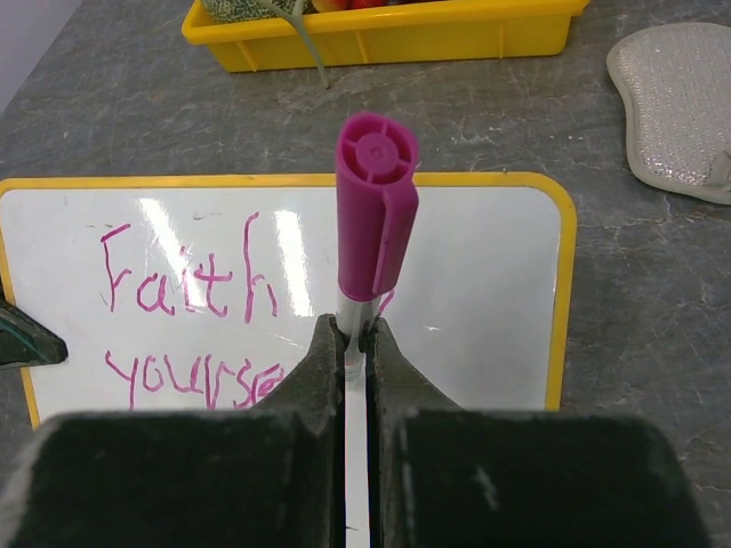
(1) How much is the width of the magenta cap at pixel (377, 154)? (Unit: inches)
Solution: Around 0.5 in
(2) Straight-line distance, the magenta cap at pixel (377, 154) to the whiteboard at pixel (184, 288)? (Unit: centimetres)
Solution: Around 18.8 cm
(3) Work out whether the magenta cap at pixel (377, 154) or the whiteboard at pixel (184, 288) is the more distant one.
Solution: The whiteboard
